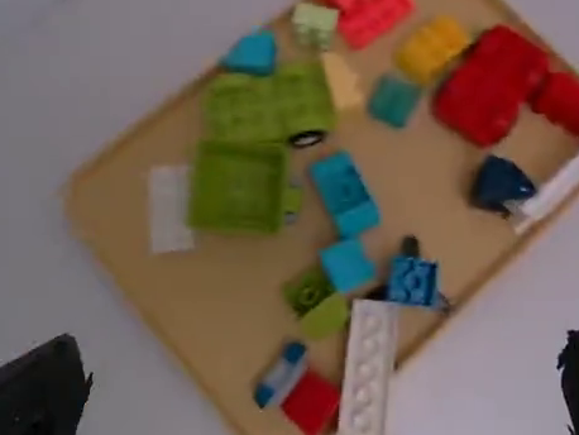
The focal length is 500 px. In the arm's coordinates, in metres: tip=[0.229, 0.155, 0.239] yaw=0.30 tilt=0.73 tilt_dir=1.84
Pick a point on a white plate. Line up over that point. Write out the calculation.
White plate: at (368, 374)
Going straight down, the gripper lands at: (315, 333)
Offset right in the picture ≈ 0.036 m
Offset up in the picture ≈ -0.027 m
Picture right, in the arm's axes = (cos(yaw), sin(yaw)) = (cos(0.30), sin(0.30)) = (0.955, 0.296)
Picture up, in the arm's axes = (-sin(yaw), cos(yaw)) = (-0.296, 0.955)
Move = offset right × picture right + offset up × picture up = 0.036 × (0.955, 0.296) + (-0.027) × (-0.296, 0.955) = (0.042, -0.015) m
Target = tip + move = (0.229, 0.155) + (0.042, -0.015) = (0.271, 0.140) m
Distance to move = √(0.042² + (-0.015)²) = 0.045 m
Lined up already (within 0.02 m)? 0.045 ≥ 0.02, so no
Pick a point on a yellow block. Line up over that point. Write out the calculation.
Yellow block: at (432, 48)
Going straight down, the gripper lands at: (315, 333)
Offset right in the picture ≈ 0.093 m
Offset up in the picture ≈ 0.216 m
Picture right, in the arm's axes = (cos(yaw), sin(yaw)) = (cos(0.30), sin(0.30)) = (0.955, 0.296)
Picture up, in the arm's axes = (-sin(yaw), cos(yaw)) = (-0.296, 0.955)
Move = offset right × picture right + offset up × picture up = 0.093 × (0.955, 0.296) + 0.216 × (-0.296, 0.955) = (0.025, 0.234) m
Target = tip + move = (0.229, 0.155) + (0.025, 0.234) = (0.254, 0.389) m
Distance to move = √(0.025² + 0.234²) = 0.235 m
Lined up already (within 0.02 m)? 0.235 ≥ 0.02, so no
